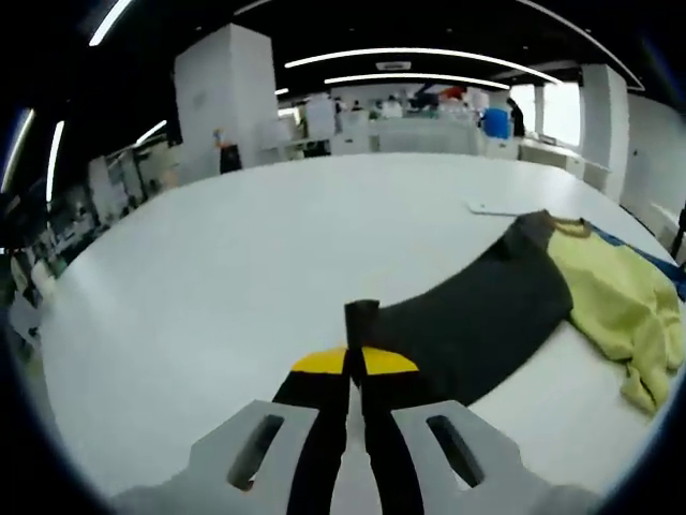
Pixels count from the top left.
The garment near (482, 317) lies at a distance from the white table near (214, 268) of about 335 mm.
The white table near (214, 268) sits 287 mm from the camera.
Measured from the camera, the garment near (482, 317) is 169 mm away.
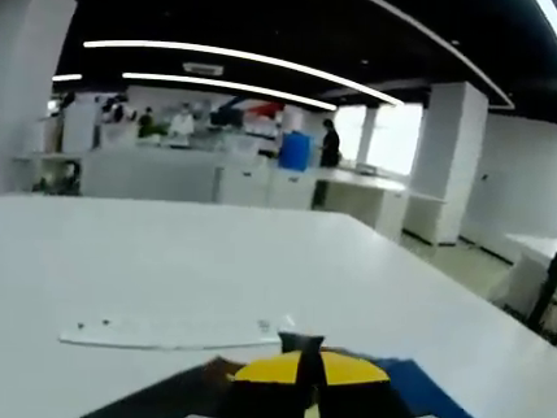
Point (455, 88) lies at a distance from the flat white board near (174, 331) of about 4655 mm.
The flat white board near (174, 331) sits 280 mm from the camera.
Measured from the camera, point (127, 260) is 419 mm away.
